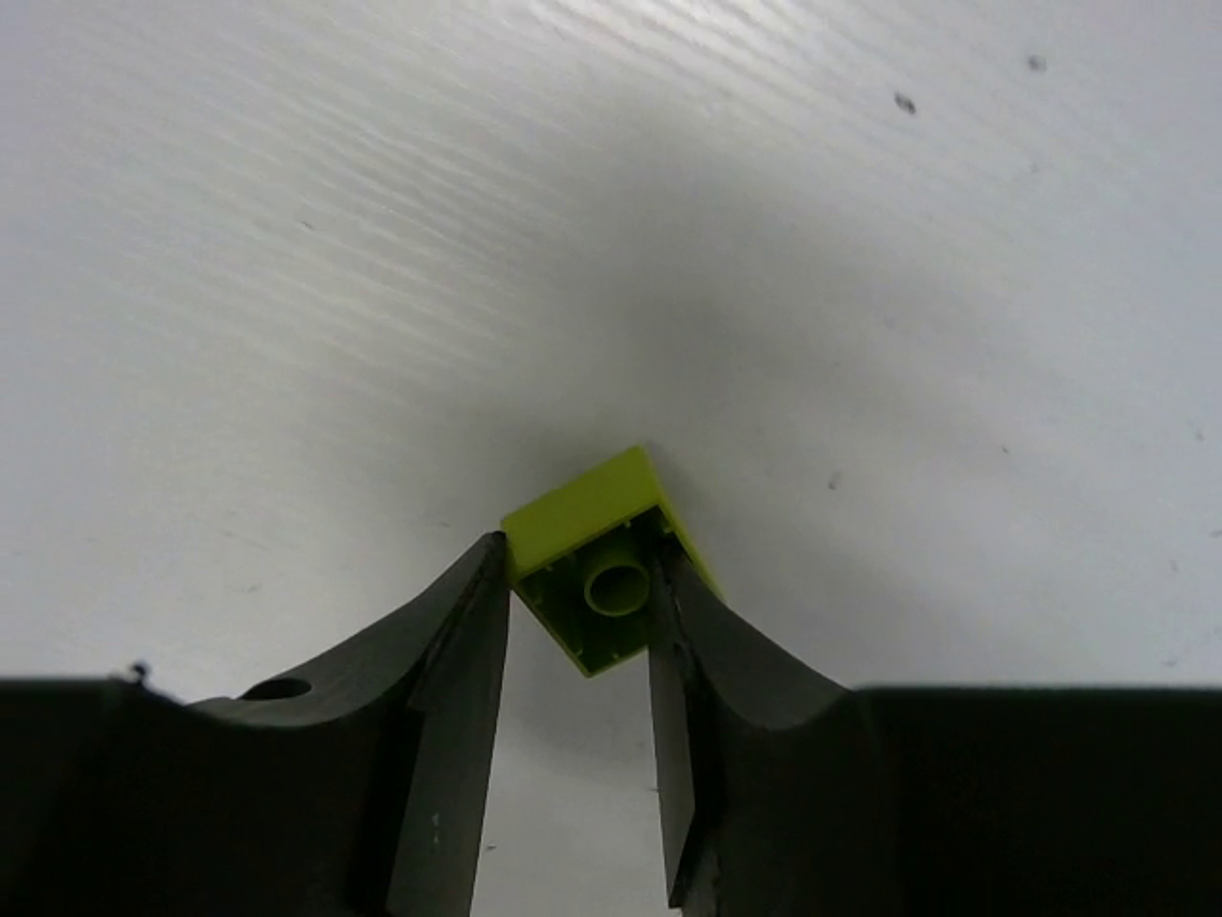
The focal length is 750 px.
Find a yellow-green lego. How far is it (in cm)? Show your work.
Position in the image: (583, 543)
Endpoints: (529, 607), (680, 525)
Size in the image = sqrt((680 - 529)^2 + (607 - 525)^2) = 172 px
True size: about 3.2 cm
Depth = focal length * true size / size in the image = 750 * 3.2 / 172 = 14.0 cm
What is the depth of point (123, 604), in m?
0.182
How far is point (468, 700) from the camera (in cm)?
9.6
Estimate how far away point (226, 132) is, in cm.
13.4
